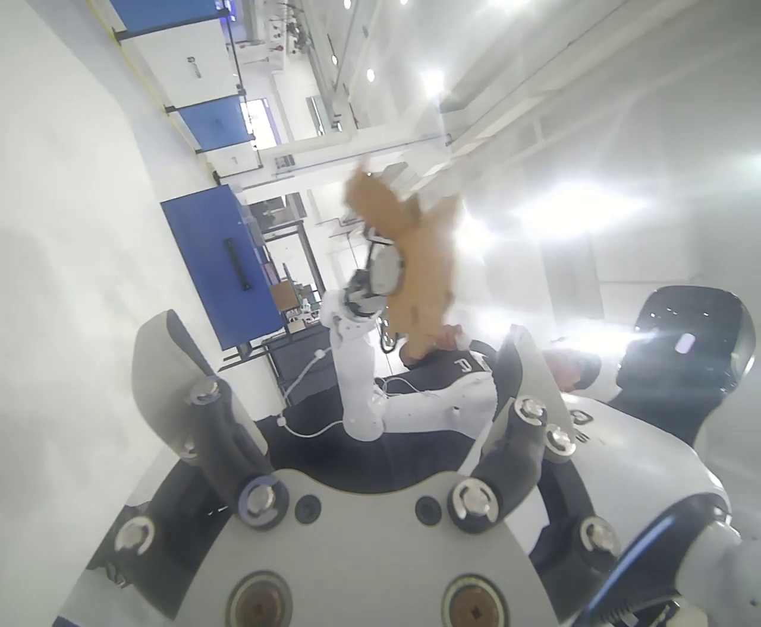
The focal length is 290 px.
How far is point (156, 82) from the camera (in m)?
3.191
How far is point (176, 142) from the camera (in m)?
3.695
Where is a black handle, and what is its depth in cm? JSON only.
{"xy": [228, 242], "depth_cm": 70.9}
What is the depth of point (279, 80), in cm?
575.7
